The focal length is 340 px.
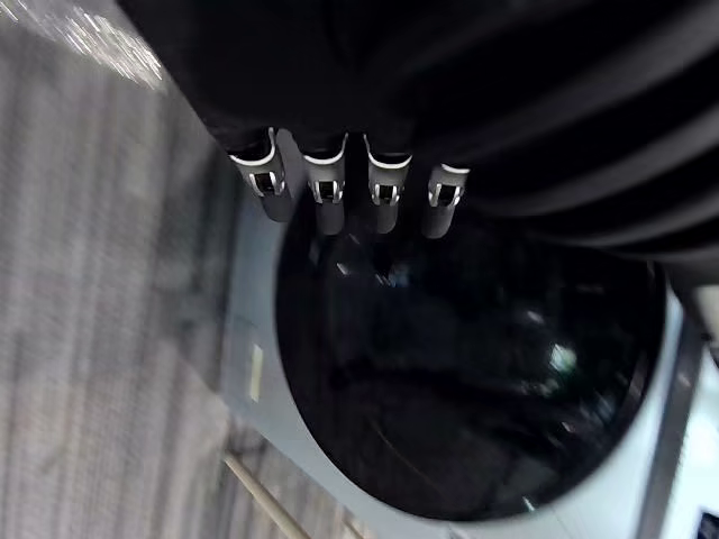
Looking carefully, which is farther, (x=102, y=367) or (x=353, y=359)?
(x=102, y=367)

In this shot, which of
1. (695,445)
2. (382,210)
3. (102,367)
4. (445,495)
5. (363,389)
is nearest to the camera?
(382,210)

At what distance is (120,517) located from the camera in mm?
629

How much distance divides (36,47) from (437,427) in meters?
0.683

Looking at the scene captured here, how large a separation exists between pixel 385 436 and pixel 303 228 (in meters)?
0.290

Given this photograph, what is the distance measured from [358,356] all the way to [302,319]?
0.106 meters

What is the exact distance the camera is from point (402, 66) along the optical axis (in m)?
0.052

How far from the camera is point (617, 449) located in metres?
0.241

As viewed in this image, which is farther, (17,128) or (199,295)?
(199,295)

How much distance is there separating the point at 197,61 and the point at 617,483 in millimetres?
340

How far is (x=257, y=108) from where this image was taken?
0.251 feet

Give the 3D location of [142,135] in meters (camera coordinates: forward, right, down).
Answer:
(0.535, -0.358, -0.229)

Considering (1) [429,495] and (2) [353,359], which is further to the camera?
(2) [353,359]

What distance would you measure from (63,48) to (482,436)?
2.309 feet

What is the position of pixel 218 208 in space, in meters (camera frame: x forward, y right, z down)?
(0.641, -0.284, -0.137)

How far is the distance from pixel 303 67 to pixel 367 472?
0.413 m

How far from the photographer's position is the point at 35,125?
448mm

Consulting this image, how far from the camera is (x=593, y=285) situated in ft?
0.874

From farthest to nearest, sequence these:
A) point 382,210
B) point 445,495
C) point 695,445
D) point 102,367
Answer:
point 102,367 > point 445,495 > point 695,445 > point 382,210

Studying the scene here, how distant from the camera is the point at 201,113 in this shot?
8.2 cm

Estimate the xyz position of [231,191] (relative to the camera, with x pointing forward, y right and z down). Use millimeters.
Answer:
(652, -264, -172)

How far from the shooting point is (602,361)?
257 millimetres

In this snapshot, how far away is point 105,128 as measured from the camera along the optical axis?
501 mm
